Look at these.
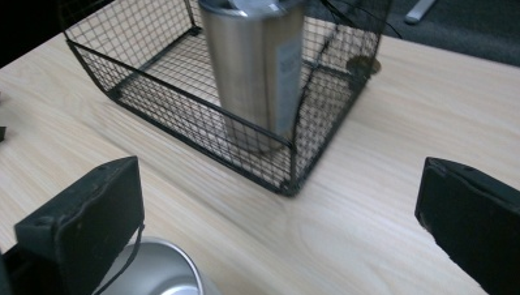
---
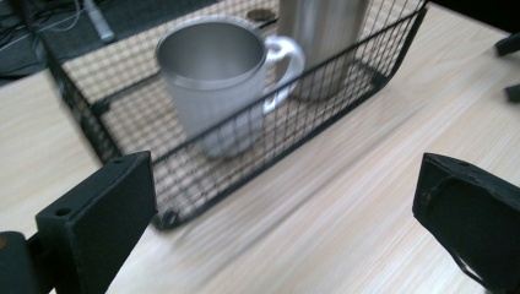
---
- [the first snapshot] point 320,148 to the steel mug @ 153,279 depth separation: 3.9 in
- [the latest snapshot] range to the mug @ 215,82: 7.3 in
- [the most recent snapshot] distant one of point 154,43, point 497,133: Point 154,43
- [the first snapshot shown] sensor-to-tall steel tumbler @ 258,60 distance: 8.9 in
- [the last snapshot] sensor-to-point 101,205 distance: 2.5 in
